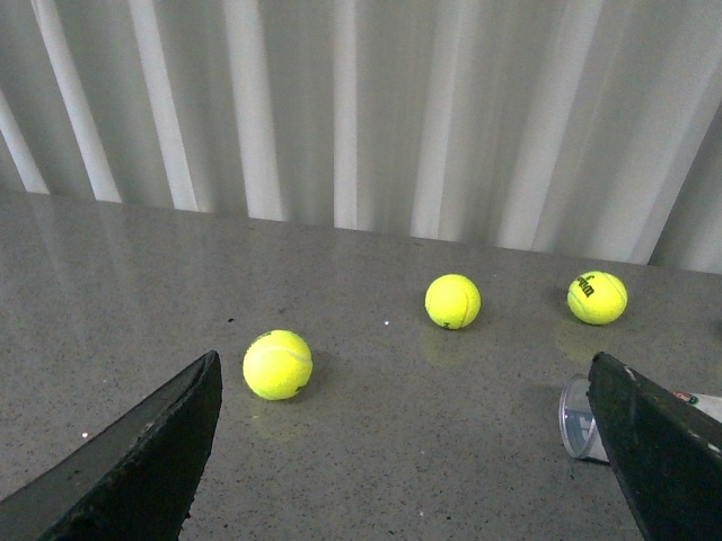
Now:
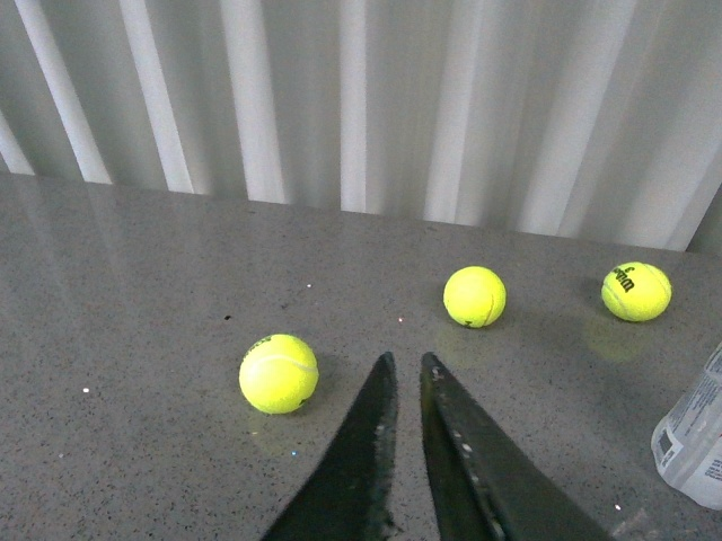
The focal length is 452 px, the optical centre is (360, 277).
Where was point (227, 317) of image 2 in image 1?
[230, 319]
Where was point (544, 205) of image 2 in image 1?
[518, 222]
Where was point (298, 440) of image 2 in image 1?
[294, 422]
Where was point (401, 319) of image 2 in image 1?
[387, 322]
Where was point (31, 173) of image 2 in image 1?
[46, 192]
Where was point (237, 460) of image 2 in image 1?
[240, 439]
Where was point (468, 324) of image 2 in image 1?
[447, 325]
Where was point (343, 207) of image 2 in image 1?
[336, 224]
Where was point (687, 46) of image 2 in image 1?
[636, 84]
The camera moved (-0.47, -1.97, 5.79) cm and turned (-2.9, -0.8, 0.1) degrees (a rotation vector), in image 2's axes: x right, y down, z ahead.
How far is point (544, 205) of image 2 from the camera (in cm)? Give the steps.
Match in image 1: (518, 222)
Lens distortion: small
With the camera's turn undone = (518, 222) rotated by (2.9, 0.8, -0.1) degrees = (526, 198)
Parallax in x = 526 - 544 = -18 px
Pixels from centre = 526 - 360 = 166 px
Depth = (focal length * move right - pixels from centre * move ahead) / parallax = (452 * (-0.47) - 166 * 5.79) / (-18) = (-212.44 - 961.14) / (-18) = -1173.58 / (-18) = 65.2 cm
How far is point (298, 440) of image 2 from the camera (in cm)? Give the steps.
Match in image 1: (294, 422)
Lens distortion: small
With the camera's turn undone = (294, 422) rotated by (2.9, 0.8, -0.1) degrees = (302, 397)
Parallax in y = 397 - 440 = -43 px
Pixels from centre = 397 - 277 = 120 px
Depth = (focal length * move down - pixels from centre * move ahead) / parallax = (452 * (-1.97) - 120 * 5.79) / (-43) = (-890.44 - 694.8) / (-43) = -1585.24 / (-43) = 36.9 cm
